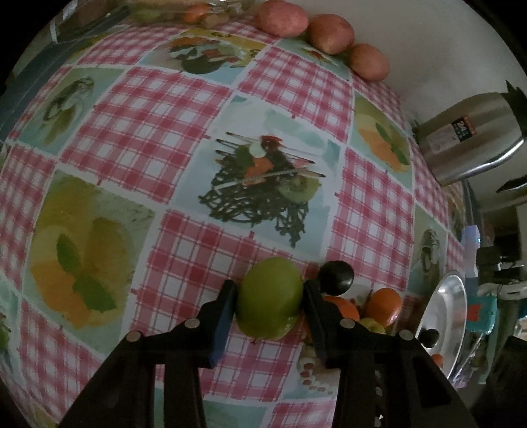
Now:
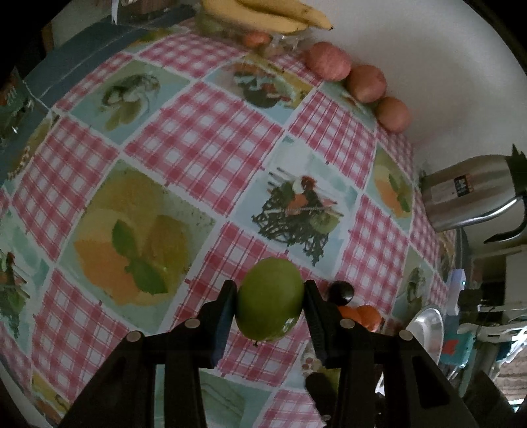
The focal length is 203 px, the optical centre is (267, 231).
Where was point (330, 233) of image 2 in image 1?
[311, 201]
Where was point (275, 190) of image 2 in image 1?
[226, 159]
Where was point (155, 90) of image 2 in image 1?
[90, 90]
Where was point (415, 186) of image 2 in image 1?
[409, 137]
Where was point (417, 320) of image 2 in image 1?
[438, 291]
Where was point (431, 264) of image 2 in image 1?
[443, 224]
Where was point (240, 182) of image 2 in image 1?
[181, 158]
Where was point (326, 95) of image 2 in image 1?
[284, 50]
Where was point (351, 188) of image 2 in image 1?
[330, 143]
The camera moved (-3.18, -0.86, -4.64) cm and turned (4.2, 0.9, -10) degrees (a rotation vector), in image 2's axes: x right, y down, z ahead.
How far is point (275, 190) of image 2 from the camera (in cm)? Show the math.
In image 1: (226, 159)
Lens distortion: small
With the camera's turn undone = (226, 159) rotated by (-4.2, -0.9, 10) degrees = (235, 169)
Parallax in x = 235 - 275 = -40 px
Pixels from centre = 235 - 267 = -32 px
Depth = (focal length · move right - pixels from centre · move ahead) / parallax = (203 · (-3.18) - (-32) · (-4.64)) / (-40) = (-645.54 - 148.48) / (-40) = -794.02 / (-40) = 19.9 cm
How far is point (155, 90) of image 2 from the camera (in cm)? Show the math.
In image 1: (90, 90)
Lens distortion: too large to triangulate
Depth ≈ 16.1 cm
